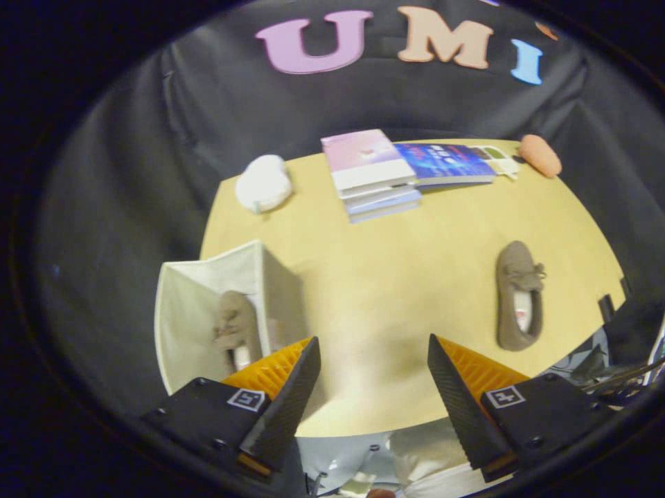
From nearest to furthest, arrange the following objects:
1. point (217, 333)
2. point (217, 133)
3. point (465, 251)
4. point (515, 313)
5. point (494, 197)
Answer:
point (515, 313)
point (217, 333)
point (465, 251)
point (494, 197)
point (217, 133)

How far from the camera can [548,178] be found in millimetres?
488

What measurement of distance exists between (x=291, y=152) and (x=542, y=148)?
0.92m

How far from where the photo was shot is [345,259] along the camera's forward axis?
0.44 m

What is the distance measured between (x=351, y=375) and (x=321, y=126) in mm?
826

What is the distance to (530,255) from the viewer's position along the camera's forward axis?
0.984 feet

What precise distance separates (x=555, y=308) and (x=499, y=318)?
6.01 inches

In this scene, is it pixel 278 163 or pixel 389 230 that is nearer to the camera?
pixel 389 230

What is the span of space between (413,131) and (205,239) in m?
0.83

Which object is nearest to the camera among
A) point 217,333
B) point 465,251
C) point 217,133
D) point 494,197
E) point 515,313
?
point 515,313

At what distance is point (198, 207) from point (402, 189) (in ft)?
2.48

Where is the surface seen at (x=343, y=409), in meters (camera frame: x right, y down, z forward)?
(0.000, 0.286, 0.270)

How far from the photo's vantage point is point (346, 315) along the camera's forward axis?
1.222 feet

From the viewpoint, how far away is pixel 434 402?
9.58 inches

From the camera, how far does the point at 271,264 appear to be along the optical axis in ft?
0.98

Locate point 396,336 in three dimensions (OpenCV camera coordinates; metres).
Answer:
(0.098, 0.163, 0.330)

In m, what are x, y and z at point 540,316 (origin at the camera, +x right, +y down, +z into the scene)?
(0.324, 0.124, 0.232)

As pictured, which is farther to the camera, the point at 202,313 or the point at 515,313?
the point at 202,313

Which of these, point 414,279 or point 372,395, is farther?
point 414,279

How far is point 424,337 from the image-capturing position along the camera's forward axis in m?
0.32

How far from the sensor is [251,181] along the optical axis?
50.9 centimetres

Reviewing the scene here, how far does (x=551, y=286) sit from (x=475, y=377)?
1.452 feet

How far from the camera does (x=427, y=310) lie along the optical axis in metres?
0.34
